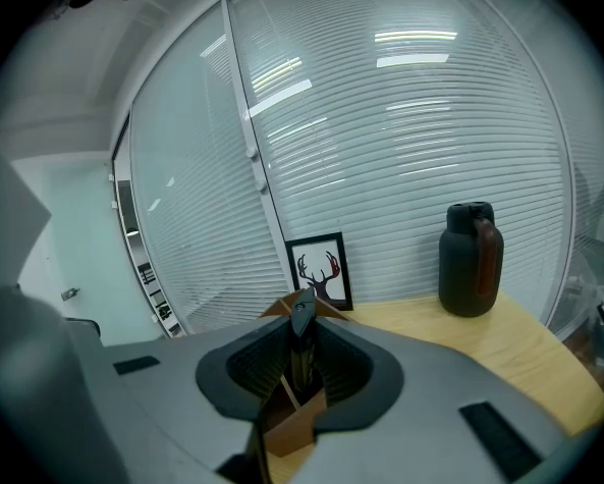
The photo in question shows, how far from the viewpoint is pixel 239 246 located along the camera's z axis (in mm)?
519

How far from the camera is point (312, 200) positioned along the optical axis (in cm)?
40.0

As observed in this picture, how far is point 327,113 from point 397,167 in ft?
0.737

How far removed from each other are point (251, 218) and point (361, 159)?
14.19 inches

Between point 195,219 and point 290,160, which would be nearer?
point 290,160

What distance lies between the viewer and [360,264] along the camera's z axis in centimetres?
39.7

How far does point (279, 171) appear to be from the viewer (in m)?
0.409

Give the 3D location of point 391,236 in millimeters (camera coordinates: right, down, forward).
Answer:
(225, -13, 353)

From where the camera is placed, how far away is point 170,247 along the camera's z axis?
2.322 feet

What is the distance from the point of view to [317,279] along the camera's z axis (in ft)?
1.284

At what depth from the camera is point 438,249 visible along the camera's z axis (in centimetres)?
31.5

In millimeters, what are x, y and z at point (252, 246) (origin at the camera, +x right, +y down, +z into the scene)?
(-167, 14, 500)

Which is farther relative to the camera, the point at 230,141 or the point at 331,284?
the point at 230,141

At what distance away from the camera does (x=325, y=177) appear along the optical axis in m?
0.373

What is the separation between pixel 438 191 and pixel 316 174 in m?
0.310

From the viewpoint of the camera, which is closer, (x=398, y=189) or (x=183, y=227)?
(x=398, y=189)

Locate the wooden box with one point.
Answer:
[290, 432]

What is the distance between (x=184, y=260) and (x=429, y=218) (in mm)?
997
